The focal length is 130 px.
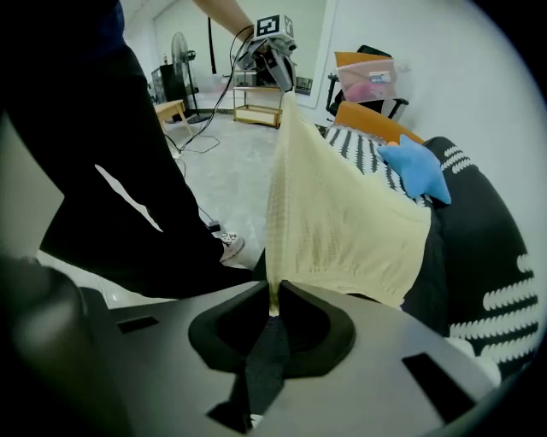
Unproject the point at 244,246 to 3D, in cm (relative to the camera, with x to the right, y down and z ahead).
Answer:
(-14.9, 13.8, 61.8)

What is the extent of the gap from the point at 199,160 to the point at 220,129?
2.061 feet

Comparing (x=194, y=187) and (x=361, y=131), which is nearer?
(x=361, y=131)

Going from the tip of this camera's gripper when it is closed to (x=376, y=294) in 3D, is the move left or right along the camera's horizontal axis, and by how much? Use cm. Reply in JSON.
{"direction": "right", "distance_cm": 17.0}

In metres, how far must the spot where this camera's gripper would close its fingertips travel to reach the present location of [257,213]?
0.622

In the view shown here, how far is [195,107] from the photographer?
1.467 m

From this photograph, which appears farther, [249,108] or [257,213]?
[249,108]

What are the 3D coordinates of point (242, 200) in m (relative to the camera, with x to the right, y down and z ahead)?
(-0.194, -0.109, 0.765)

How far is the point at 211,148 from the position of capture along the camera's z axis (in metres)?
1.050

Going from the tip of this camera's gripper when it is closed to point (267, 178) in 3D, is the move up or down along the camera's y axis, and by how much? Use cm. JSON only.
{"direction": "up", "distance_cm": 32.6}

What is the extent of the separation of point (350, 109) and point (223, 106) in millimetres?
1779

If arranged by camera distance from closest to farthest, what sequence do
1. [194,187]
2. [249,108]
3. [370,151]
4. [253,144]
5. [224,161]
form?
[370,151] → [194,187] → [224,161] → [253,144] → [249,108]

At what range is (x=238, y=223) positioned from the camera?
0.683m

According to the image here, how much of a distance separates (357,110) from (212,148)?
1.177m

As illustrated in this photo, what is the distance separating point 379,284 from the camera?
162 millimetres

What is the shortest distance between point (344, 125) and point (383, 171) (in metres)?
0.449

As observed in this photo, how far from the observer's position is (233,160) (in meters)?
0.965

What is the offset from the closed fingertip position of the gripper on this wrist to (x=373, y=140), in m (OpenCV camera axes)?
(0.583, -0.509, 0.473)

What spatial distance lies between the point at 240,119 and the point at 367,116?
1430 millimetres

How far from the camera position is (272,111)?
1247 mm

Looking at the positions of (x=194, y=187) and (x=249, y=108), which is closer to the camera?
(x=194, y=187)

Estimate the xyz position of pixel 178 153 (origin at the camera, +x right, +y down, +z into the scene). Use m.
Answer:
(-0.943, -0.639, 1.019)

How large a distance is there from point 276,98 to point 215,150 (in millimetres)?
986

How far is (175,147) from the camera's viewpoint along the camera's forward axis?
107.3 cm

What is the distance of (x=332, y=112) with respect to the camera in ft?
2.700

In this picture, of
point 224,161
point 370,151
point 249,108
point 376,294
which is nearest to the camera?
point 376,294

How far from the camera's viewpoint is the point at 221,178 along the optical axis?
854 mm
